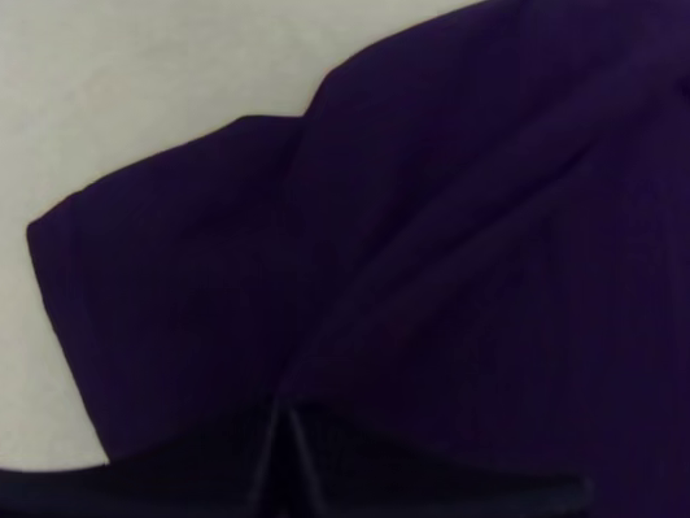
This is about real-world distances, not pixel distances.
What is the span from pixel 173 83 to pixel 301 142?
7.4 centimetres

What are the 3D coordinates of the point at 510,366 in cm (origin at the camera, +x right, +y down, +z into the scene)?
(6.8, 4.2, 16.9)

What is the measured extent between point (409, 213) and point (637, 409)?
0.469ft

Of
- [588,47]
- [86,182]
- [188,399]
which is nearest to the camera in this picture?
[188,399]

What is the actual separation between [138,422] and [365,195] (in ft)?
0.376

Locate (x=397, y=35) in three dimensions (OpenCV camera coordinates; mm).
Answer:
(26, -98, 179)

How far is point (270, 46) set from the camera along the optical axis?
18.9 cm

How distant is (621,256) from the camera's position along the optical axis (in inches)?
7.25

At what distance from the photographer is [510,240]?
0.175 m

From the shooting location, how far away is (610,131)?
0.191m

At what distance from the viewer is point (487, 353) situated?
0.168 meters

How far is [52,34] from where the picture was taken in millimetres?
181

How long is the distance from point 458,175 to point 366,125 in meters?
0.041

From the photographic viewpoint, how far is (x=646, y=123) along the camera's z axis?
0.195m

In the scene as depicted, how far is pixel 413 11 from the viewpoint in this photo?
8.01 inches

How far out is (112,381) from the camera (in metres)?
0.139

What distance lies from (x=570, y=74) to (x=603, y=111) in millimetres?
24

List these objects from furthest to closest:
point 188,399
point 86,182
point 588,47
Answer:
point 588,47 → point 86,182 → point 188,399

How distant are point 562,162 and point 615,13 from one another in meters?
0.113

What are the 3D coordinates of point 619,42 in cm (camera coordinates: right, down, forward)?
(15.7, -12.2, 19.5)

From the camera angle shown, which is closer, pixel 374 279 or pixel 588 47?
pixel 374 279

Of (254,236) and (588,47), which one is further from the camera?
(588,47)
